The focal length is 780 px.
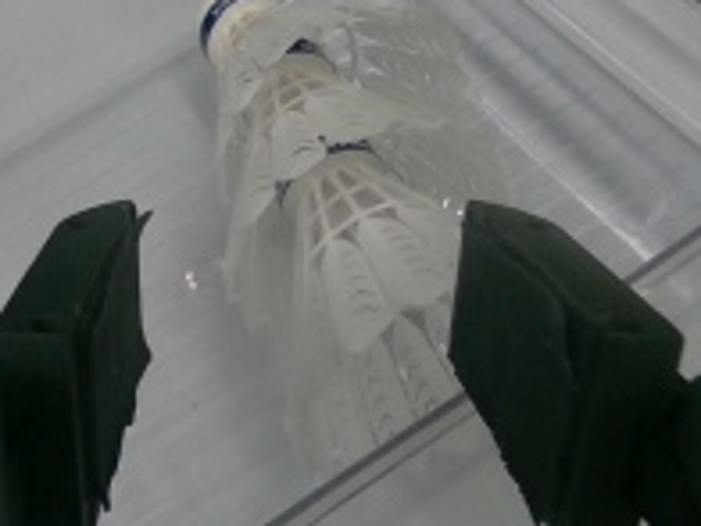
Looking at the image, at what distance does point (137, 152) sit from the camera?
0.731 feet

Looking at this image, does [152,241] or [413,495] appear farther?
[152,241]

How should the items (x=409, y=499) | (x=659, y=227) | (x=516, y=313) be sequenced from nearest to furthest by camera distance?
(x=516, y=313), (x=409, y=499), (x=659, y=227)

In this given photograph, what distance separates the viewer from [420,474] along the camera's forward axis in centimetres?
17.9

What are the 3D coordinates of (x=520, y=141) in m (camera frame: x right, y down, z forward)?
(0.044, -0.033, 0.216)

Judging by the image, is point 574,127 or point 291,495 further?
point 574,127

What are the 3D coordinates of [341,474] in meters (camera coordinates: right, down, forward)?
(-0.003, 0.047, 0.177)

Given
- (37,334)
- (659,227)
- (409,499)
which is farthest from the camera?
(659,227)

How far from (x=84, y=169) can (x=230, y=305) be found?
6.6 cm

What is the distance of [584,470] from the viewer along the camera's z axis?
0.272 feet

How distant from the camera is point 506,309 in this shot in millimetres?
95

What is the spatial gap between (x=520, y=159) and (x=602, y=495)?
0.460 feet

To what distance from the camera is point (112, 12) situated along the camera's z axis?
0.25 metres

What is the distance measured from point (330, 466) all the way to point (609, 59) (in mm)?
136

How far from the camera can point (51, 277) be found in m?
0.08

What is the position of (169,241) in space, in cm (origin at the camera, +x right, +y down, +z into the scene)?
(-5.0, -0.6, 20.9)

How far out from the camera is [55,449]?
0.244 feet

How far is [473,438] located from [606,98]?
101 mm

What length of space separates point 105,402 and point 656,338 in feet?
0.18

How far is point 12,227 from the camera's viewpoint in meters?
0.21

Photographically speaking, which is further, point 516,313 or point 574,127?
point 574,127

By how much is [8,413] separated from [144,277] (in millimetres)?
134

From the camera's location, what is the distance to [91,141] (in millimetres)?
226
